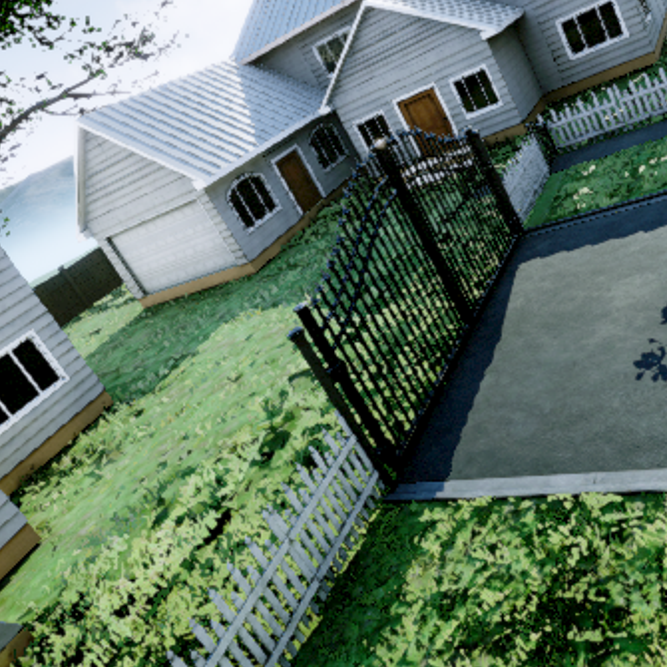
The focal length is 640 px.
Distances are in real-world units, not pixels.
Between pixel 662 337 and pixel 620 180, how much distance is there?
5.85 metres

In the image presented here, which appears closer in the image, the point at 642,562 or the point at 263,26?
the point at 642,562

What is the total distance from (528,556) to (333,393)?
2766mm

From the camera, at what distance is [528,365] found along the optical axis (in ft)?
29.2

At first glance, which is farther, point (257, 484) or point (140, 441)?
point (140, 441)

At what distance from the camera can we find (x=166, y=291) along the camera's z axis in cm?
2338

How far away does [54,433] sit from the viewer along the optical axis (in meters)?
15.4

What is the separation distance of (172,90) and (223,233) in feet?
20.6

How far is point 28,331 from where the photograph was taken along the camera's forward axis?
1516 centimetres

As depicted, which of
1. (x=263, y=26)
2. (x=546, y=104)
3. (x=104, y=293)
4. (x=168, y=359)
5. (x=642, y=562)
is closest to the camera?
(x=642, y=562)

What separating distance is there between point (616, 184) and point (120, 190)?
15.7m

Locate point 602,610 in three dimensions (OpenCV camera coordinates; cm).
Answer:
(223, 222, 544)

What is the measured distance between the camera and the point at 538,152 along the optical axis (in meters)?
14.5

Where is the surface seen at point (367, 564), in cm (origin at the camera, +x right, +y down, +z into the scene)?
(43, 243, 750)

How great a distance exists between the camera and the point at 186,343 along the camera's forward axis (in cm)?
1781

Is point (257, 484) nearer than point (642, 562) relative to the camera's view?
No

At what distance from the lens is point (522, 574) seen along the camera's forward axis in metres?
6.20

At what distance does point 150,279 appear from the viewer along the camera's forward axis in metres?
23.6

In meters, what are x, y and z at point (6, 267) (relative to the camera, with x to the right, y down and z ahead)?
(-7.00, -1.59, 14.96)

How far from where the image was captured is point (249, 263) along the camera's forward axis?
20.5 metres

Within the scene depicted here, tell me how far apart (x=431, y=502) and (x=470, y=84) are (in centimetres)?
1472

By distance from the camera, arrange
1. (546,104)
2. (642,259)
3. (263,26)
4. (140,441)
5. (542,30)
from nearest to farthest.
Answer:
1. (642,259)
2. (140,441)
3. (542,30)
4. (546,104)
5. (263,26)

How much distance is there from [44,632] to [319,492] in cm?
475
